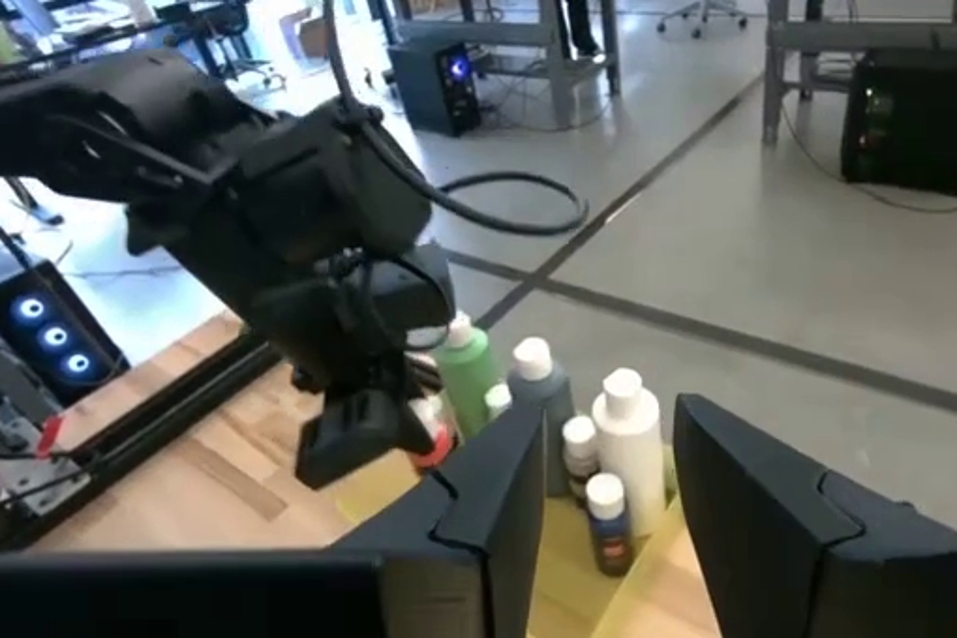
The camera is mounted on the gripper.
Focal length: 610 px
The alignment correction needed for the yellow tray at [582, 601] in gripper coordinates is 0.2 centimeters to the right and 32.3 centimeters down.
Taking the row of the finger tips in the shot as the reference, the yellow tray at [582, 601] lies below it.
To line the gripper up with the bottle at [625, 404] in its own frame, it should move 3.1 centimeters to the right and 15.3 centimeters down.
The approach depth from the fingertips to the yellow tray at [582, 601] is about 27.8 centimeters.
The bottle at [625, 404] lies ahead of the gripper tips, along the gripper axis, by 28.9 centimeters.
